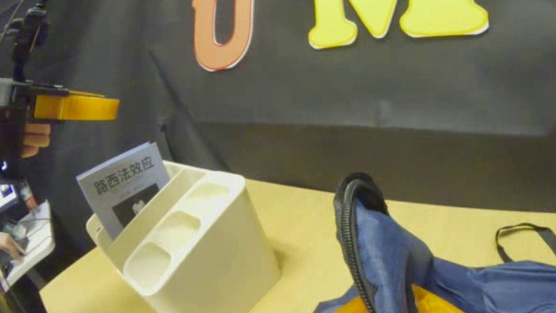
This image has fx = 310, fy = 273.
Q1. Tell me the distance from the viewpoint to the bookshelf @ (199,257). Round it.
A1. 0.36 m.

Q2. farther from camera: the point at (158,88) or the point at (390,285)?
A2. The point at (158,88).

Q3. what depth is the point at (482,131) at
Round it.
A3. 0.43 m.

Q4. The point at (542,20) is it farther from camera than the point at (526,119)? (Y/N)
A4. N.

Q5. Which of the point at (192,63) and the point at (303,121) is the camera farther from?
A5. The point at (192,63).

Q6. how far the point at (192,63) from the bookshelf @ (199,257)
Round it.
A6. 0.72 m.

